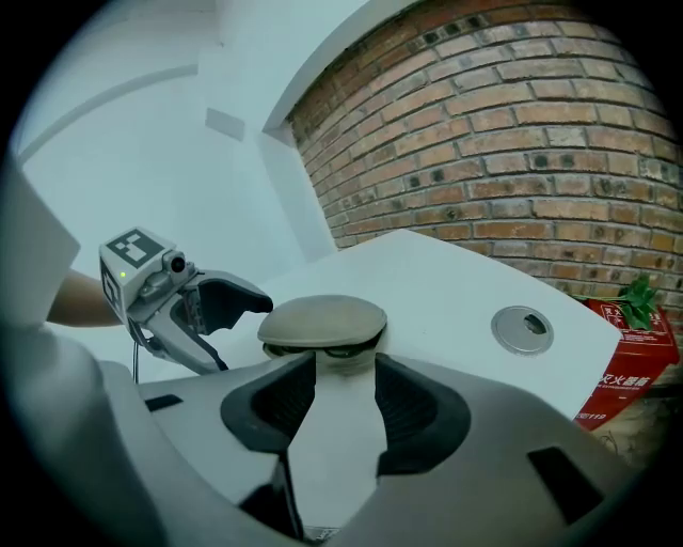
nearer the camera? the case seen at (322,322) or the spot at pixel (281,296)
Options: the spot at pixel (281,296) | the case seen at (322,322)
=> the case seen at (322,322)
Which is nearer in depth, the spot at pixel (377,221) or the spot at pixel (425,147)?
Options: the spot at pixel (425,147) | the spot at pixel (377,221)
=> the spot at pixel (425,147)
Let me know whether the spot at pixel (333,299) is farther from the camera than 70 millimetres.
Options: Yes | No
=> Yes
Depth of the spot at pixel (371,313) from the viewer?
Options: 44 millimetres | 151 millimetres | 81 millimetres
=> 151 millimetres
